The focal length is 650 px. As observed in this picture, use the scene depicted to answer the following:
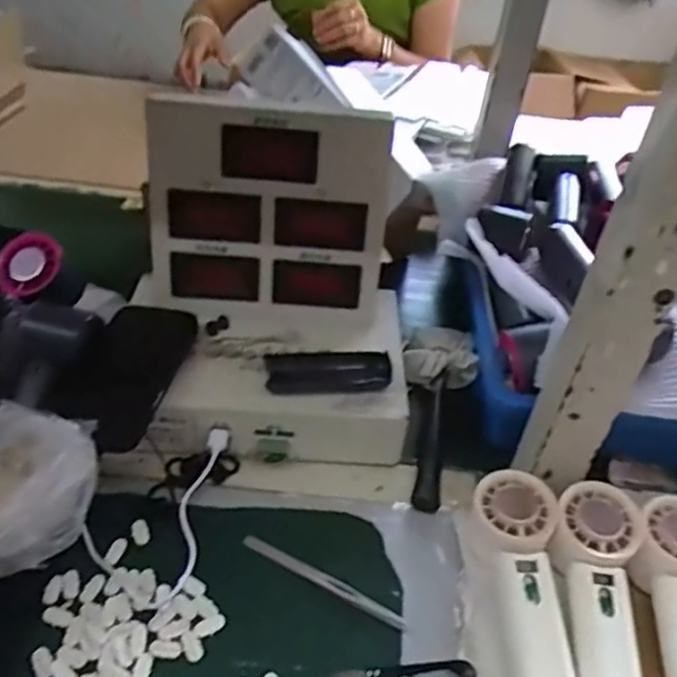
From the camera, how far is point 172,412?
50.4 centimetres

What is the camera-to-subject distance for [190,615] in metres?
0.432

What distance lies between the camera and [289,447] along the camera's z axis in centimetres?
52.1

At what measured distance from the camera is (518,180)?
68.4 centimetres

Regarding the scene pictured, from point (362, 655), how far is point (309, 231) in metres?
0.331

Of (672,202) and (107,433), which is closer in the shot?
(672,202)

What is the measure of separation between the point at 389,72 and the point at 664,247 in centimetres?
80.8

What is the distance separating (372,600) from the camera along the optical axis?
17.82 inches

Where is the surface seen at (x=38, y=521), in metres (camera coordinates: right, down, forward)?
(-0.176, 0.107, 0.378)

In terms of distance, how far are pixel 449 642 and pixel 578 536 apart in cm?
11.4

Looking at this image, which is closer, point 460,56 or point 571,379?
point 571,379

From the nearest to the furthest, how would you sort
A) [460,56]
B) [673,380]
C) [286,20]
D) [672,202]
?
[672,202] → [673,380] → [286,20] → [460,56]

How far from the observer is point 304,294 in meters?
0.574

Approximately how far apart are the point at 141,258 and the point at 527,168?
1.355 feet

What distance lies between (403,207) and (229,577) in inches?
18.07

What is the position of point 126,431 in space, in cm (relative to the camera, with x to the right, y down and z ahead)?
(-15.1, 6.6, 46.2)

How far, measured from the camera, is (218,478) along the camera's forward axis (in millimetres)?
515

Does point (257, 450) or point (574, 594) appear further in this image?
point (257, 450)

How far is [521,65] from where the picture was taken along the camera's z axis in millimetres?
721

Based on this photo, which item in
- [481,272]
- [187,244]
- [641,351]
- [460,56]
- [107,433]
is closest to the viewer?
[641,351]

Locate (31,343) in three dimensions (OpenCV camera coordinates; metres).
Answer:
(-0.239, 0.004, 0.503)

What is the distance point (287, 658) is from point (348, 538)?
96 mm

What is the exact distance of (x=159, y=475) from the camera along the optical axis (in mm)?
506
